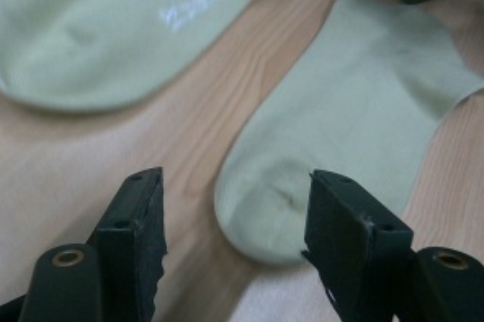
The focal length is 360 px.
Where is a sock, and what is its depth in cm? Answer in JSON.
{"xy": [347, 118], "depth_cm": 16.6}
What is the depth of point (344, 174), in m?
0.152
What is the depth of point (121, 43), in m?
0.151
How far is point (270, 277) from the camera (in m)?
0.126
